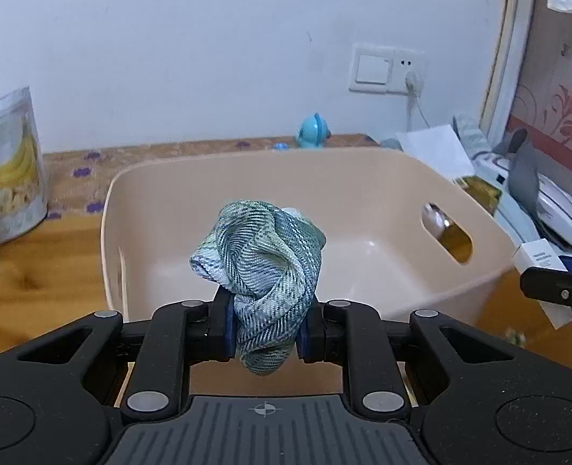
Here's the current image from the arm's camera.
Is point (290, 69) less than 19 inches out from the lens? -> No.
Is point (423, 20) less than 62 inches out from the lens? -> Yes.
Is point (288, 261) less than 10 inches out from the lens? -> Yes.
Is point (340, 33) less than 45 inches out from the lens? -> Yes.
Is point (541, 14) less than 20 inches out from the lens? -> No.
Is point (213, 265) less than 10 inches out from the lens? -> Yes.
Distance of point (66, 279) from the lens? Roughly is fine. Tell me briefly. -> It's roughly 14 inches from the lens.
